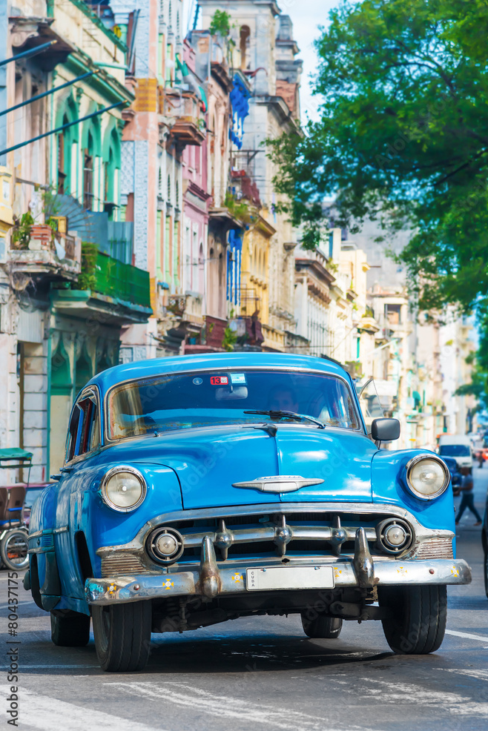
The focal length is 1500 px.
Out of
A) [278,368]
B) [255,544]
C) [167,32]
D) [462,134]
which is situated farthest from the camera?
[167,32]

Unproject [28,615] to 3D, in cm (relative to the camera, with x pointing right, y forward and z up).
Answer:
(-186, 1295, -217)

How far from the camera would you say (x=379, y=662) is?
871cm

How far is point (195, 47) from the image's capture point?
164 ft

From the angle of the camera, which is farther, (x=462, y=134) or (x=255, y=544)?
(x=462, y=134)

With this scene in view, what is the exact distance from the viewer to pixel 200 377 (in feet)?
31.1

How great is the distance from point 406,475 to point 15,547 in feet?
42.4

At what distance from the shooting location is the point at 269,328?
60564mm

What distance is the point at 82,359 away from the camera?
34.1 metres

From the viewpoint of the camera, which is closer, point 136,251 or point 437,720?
point 437,720

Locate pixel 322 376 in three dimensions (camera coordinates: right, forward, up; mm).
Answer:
(511, 9773, -70)

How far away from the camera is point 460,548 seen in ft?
79.0

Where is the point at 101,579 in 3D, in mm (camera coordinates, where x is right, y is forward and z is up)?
(-756, 7928, -1134)

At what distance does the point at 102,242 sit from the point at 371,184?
6755 mm

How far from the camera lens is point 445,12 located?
1097 inches

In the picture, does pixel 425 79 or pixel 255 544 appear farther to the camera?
pixel 425 79

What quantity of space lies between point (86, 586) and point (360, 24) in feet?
77.6

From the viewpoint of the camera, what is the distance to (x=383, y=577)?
8007mm

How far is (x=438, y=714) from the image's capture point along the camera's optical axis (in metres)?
6.86

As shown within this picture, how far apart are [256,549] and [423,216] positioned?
22997 mm

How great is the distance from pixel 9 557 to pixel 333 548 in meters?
12.7

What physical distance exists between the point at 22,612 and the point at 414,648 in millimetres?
5419

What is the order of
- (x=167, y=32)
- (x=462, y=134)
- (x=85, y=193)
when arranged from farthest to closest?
(x=167, y=32) → (x=85, y=193) → (x=462, y=134)
